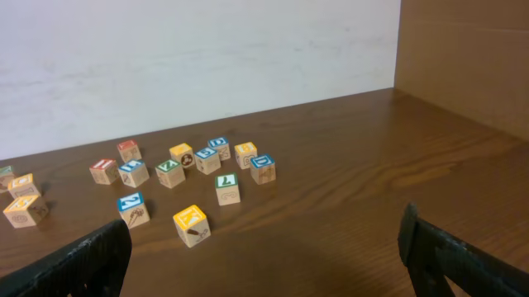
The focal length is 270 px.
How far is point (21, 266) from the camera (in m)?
0.307
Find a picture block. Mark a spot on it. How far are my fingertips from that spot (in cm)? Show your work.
Where the fingertips would meet: at (261, 245), depth ≈ 9.5 cm
Picture block: at (26, 210), depth ≈ 35.0 cm
Ahead = object depth - fingertip depth = 35.0 - 9.5 = 25.5 cm
Right of the fingertips ≈ -30.9 cm
Down from the fingertips ≈ 4.9 cm
Total distance = √(ahead² + right² + down²) = √(25.5² + (-30.9)² + 4.9²) = 40.4 cm
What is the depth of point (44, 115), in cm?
52.5
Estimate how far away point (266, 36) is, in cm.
57.4
